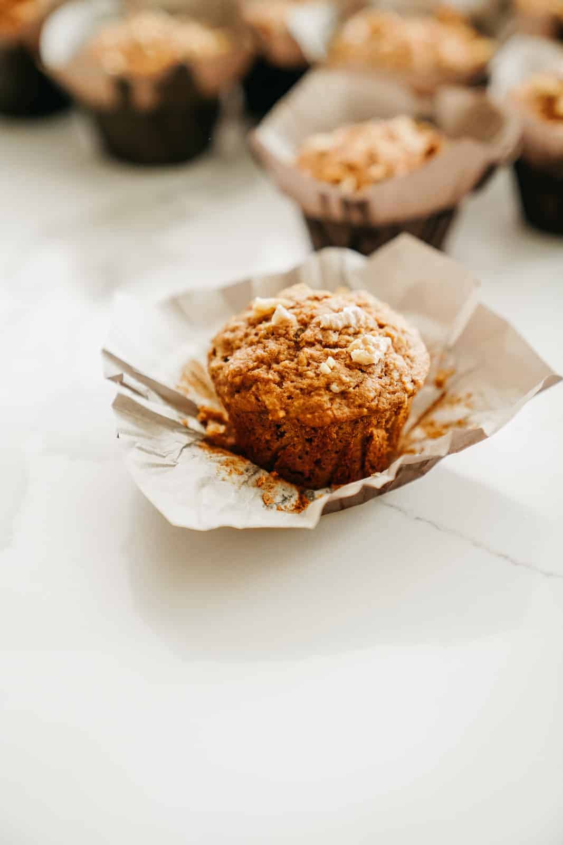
Tip to tip, the chopped nut topping near (411,43) measures about 0.071 m.
Measured along its longest side, the muffin base near (320,447) is about 0.047 m.
Comparing the muffin base near (320,447) with the chopped nut topping near (411,43), the nearer to the camera is the muffin base.
